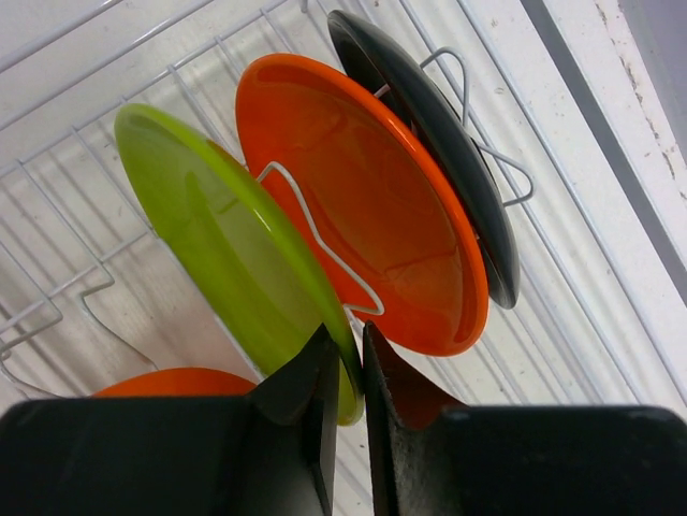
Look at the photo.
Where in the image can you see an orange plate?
(365,204)
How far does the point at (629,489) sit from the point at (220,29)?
About 28.1 cm apart.
